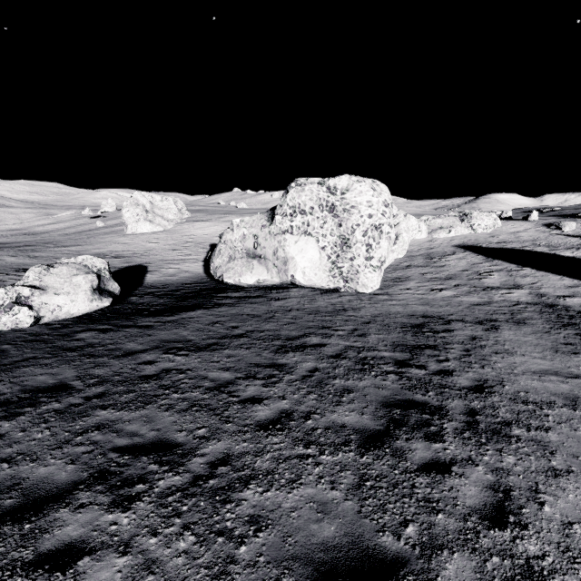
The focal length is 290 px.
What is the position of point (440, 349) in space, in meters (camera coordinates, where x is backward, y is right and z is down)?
(-10.47, 5.41, 2.14)

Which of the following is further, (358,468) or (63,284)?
(63,284)

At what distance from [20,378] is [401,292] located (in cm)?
1824

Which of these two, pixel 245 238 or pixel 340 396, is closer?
pixel 340 396

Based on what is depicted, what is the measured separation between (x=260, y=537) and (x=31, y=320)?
44.0 feet

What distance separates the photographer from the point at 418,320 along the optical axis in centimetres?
1381

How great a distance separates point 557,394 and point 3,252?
174ft

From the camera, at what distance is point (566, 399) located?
7.57m

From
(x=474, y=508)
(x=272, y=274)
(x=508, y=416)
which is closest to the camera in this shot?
(x=474, y=508)

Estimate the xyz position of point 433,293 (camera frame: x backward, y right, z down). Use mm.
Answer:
(-18234, 8975, 199)

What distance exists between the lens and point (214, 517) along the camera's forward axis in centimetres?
428

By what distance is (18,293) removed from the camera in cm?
1219

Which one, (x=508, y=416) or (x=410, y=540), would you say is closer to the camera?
(x=410, y=540)

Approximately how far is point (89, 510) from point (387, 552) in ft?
14.2

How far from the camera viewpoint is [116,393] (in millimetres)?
7445

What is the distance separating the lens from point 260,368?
29.4 feet

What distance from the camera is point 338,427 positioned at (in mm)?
6340

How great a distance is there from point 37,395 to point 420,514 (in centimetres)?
882

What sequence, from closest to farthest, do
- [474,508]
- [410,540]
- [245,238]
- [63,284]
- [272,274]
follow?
1. [410,540]
2. [474,508]
3. [63,284]
4. [272,274]
5. [245,238]

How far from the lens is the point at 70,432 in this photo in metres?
5.96

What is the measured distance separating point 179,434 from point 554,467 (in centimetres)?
720

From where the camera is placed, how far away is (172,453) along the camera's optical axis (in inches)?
216

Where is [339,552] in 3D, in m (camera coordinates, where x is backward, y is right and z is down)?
(-3.86, 0.66, 3.48)
